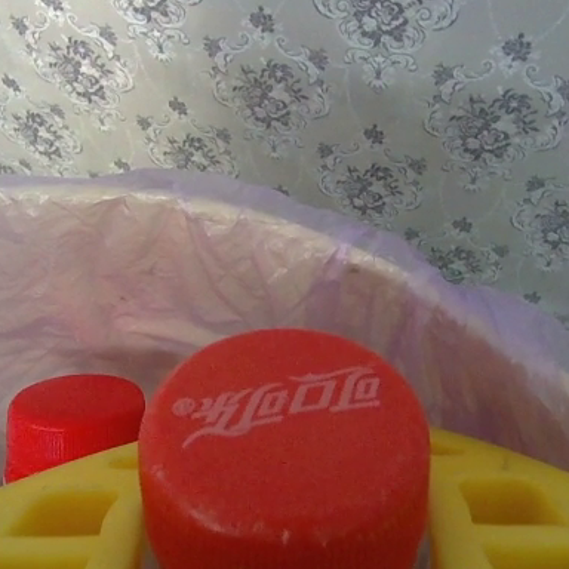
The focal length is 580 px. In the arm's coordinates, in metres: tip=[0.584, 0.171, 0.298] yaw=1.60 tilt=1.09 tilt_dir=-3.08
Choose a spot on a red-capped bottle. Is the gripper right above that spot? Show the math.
Red-capped bottle: at (283, 449)
Where the gripper would land: (284, 453)
Error right in the image ~ 0.003 m
Error up in the image ~ -0.010 m
Image right, in the arm's axes = (cos(yaw), sin(yaw)) = (cos(1.60), sin(1.60)) = (-0.029, 1.000)
Image up, in the arm's axes = (-sin(yaw), cos(yaw)) = (-1.000, -0.029)
Move = error right * image right + error up * image up = 0.003 * (-0.029, 1.000) + (-0.010) * (-1.000, -0.029) = (0.010, 0.003) m
New position = tip + move = (0.584, 0.171) + (0.010, 0.003) = (0.594, 0.174) m
Length of the move = sqrt(0.010**2 + 0.003**2) = 0.010 m
Lined up (within 0.02 m)? 0.010 < 0.02, so yes
